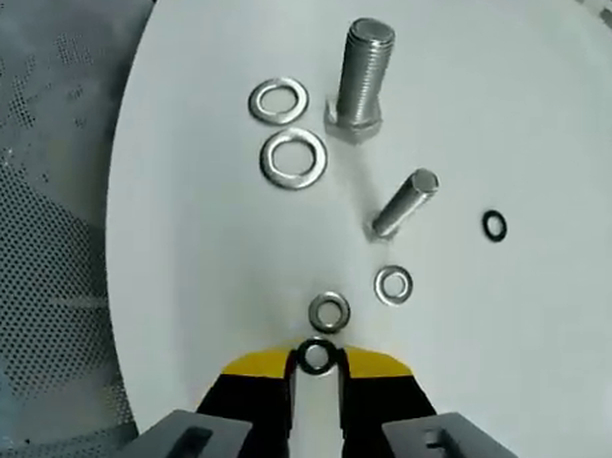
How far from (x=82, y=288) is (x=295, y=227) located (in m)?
0.150

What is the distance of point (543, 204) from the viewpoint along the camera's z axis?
5.60 inches

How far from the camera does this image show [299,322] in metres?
0.130

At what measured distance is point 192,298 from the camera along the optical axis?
0.133 m

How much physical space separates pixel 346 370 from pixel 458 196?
114 millimetres

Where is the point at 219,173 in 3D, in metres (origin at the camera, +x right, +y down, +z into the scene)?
(-0.048, -0.030, 0.148)

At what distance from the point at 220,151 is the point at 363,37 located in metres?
0.099

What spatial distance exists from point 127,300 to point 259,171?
10.5 centimetres

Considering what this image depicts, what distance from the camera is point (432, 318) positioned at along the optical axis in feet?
0.422

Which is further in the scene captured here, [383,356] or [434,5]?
[434,5]

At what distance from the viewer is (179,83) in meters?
0.166

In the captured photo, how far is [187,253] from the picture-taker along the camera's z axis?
13.8cm

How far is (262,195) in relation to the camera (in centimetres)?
14.5

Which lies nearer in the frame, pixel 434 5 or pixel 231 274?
pixel 231 274

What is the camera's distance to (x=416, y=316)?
0.424 feet

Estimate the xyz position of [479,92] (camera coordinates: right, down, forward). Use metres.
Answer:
(0.129, -0.101, 0.163)

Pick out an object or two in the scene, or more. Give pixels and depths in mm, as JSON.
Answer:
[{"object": "washer", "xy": [318, 357], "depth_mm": 126}]

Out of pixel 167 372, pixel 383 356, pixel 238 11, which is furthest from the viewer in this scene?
pixel 238 11
